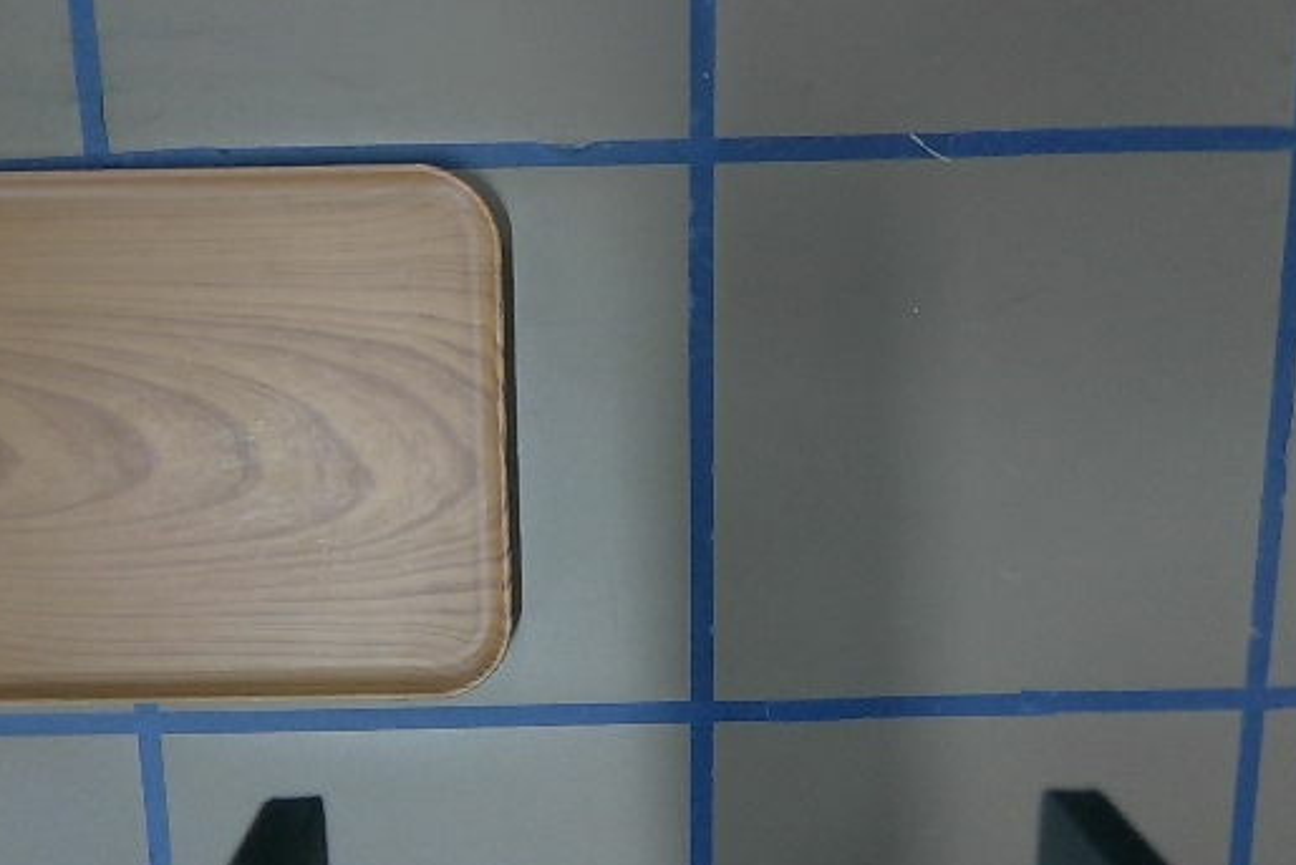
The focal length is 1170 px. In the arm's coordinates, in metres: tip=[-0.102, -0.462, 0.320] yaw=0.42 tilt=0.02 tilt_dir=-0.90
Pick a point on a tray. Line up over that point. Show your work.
Tray: pixel (132, 435)
Spot straight below the gripper: (615, 435)
Gap right in the image ≈ -0.203 m
Gap up in the image ≈ 0.005 m
Image right, in the arm's axes = (cos(yaw), sin(yaw)) = (cos(0.42), sin(0.42)) = (0.913, 0.408)
Image up, in the arm's axes = (-sin(yaw), cos(yaw)) = (-0.408, 0.913)
Move = gap right * image right + gap up * image up = -0.203 * (0.913, 0.408) + 0.005 * (-0.408, 0.913) = (-0.187, -0.078) m
New position = tip + move = (-0.102, -0.462) + (-0.187, -0.078) = (-0.289, -0.540) m
Length of the move = sqrt((-0.187)^2 + (-0.078)^2) = 0.203 m
Lined up to begin with (within 0.02 m)? 0.203 >= 0.02, so no
